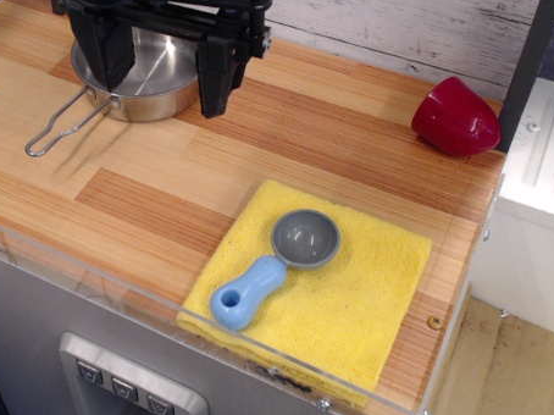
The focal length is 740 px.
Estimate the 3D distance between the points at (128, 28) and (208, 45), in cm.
6.6
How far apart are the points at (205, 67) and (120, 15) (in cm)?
4.7
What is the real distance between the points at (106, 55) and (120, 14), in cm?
2.5
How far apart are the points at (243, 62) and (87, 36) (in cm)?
7.2
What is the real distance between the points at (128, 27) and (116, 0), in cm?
3.2
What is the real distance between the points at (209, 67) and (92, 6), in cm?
5.9
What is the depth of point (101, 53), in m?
0.34
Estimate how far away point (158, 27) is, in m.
0.32
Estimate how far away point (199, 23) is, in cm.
31.4
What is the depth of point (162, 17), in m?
0.32
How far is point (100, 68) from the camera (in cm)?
34.8
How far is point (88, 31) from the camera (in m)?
0.33
